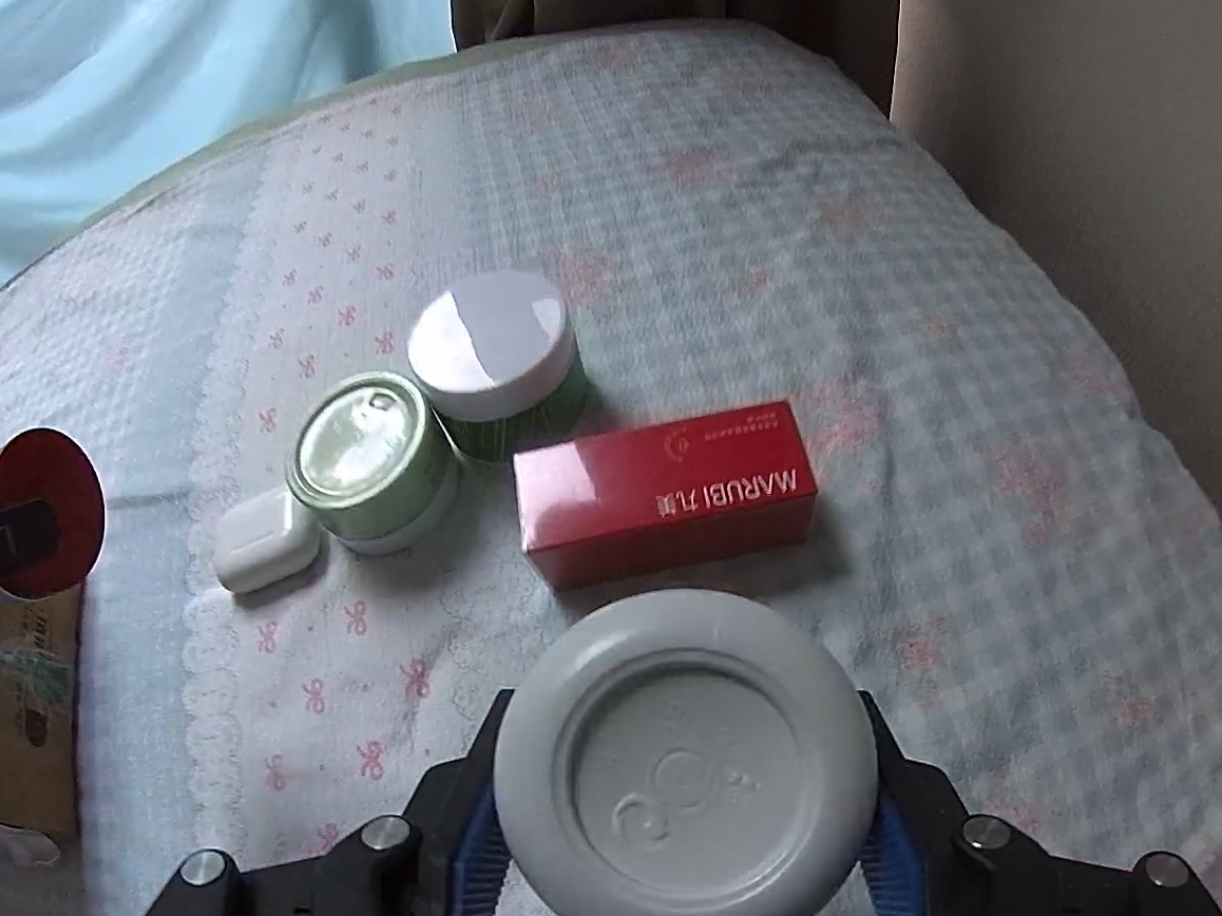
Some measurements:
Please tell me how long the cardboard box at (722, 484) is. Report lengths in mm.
97 millimetres
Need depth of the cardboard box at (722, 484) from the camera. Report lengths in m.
0.21 metres
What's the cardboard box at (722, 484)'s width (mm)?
50 millimetres
